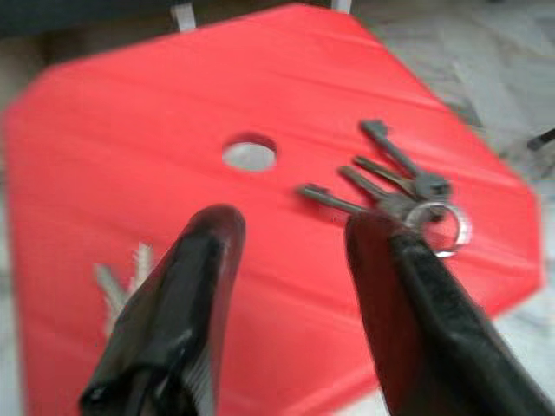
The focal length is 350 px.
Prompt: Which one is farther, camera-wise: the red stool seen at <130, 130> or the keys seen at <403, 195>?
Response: the red stool

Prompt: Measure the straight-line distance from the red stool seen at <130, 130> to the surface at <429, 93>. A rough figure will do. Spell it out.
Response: one hundred ninety-two millimetres

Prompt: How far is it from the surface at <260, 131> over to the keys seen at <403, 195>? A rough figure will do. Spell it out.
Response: eighty-eight millimetres

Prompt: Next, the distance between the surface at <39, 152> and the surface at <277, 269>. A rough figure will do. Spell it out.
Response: one hundred fifty-one millimetres

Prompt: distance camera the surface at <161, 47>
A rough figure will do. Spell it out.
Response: two hundred forty-seven millimetres

